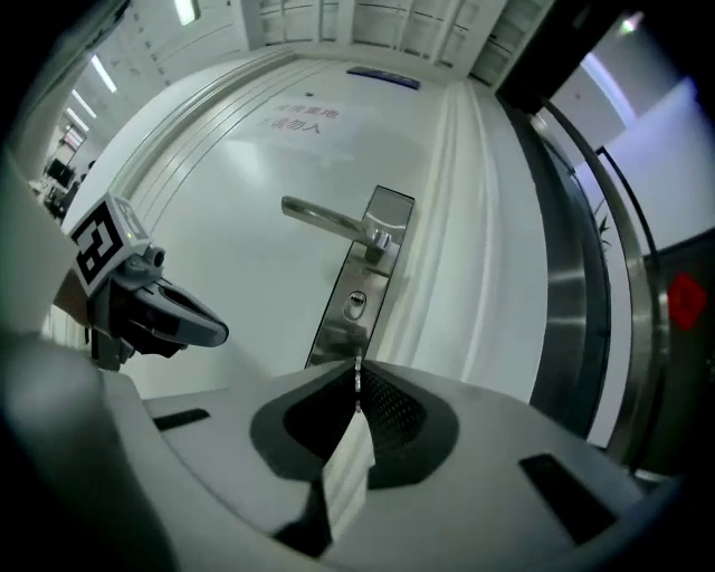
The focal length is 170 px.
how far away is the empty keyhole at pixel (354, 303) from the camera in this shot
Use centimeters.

21.8 centimeters.

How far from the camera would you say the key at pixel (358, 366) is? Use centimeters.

10.1 centimeters.

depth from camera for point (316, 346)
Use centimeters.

20.8 centimeters.

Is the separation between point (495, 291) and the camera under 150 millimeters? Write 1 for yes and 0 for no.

0

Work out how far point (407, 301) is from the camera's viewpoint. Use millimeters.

205 millimeters.

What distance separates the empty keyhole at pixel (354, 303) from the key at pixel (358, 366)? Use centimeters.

12.1 centimeters.

